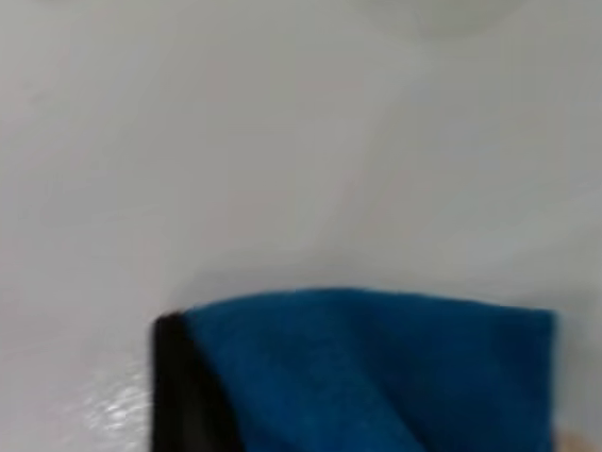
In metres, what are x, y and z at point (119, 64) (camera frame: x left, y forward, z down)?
(0.069, 0.245, -0.061)

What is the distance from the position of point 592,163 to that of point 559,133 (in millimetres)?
16

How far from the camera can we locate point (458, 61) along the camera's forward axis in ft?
0.763

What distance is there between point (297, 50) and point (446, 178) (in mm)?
72

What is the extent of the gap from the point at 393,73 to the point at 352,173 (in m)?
0.039

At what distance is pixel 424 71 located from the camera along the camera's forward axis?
23.4cm

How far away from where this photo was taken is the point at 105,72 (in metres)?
0.246

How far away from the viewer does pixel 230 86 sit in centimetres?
24.1

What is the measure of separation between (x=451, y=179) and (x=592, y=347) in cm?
7.6

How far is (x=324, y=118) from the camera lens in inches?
9.37

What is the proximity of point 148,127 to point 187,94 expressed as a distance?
0.020 meters

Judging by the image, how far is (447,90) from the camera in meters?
0.233

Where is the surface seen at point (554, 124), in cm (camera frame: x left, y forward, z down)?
(-8.8, 22.5, -3.5)

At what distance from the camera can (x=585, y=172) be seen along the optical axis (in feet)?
0.748

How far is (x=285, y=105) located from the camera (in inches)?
9.42

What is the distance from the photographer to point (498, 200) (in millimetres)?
230

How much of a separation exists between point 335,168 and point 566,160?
0.264 feet

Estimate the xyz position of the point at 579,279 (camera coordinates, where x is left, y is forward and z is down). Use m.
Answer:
(-0.097, 0.227, 0.019)
